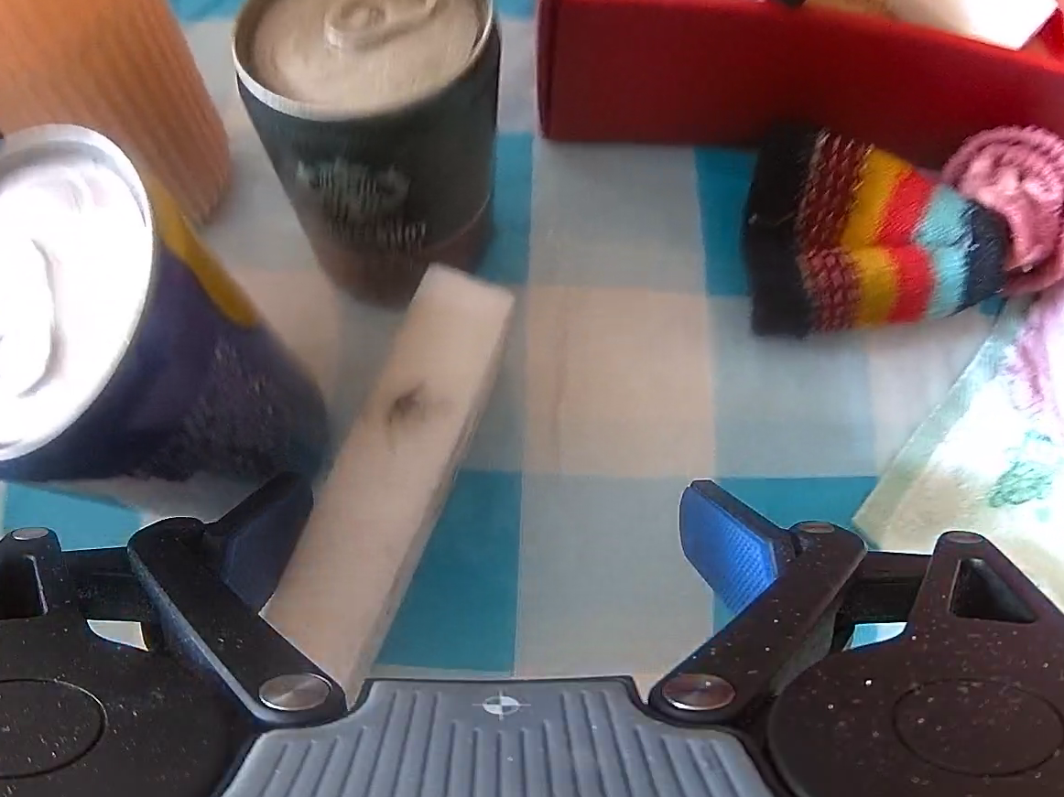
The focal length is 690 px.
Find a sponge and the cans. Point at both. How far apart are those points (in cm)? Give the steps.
Sponge: at (409, 429), depth ≈ 13.0 cm
Cans: at (365, 100), depth ≈ 11.6 cm
Offset in the image plane ≈ 6.1 cm
Depth offset = 13.0 - 11.6 = 1.4 cm
Total distance = sqrt(offset in the image plane^2 + depth offset^2) = sqrt(6.1^2 + 1.4^2) = 6.3 cm
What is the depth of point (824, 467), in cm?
18.3
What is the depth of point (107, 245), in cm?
8.3
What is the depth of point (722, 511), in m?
0.116
